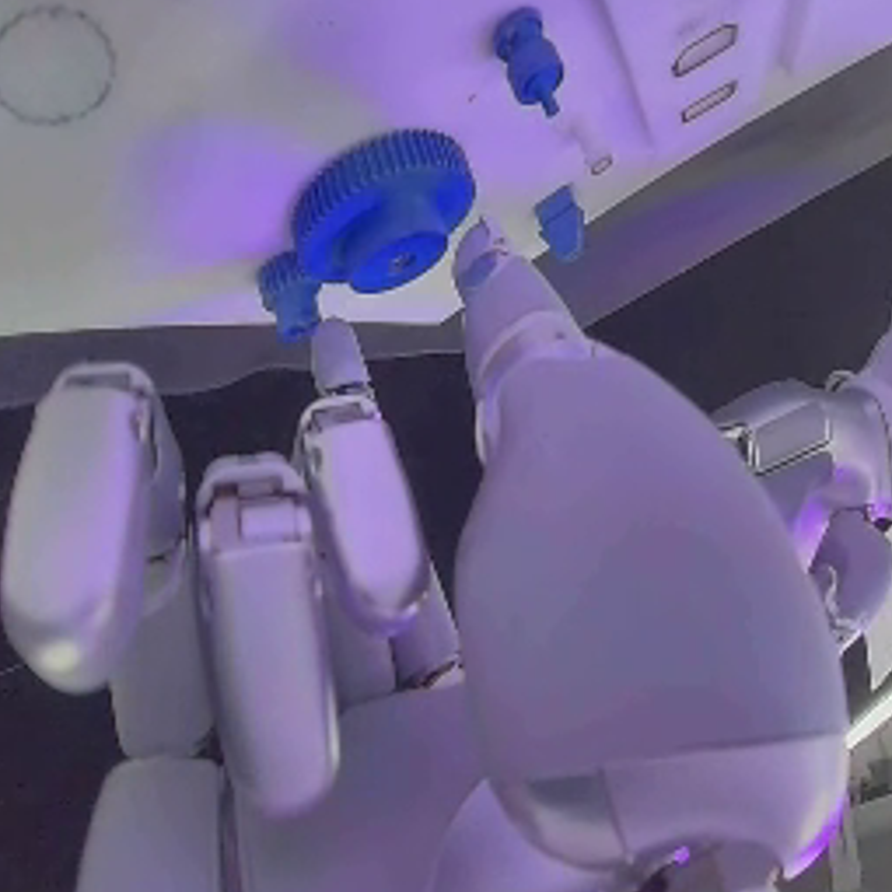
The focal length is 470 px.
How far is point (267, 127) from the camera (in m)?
0.098
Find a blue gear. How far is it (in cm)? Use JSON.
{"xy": [386, 211], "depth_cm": 12.8}
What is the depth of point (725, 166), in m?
0.261
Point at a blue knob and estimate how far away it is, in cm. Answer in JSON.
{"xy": [529, 57], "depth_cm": 9.8}
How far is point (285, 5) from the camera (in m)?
0.071
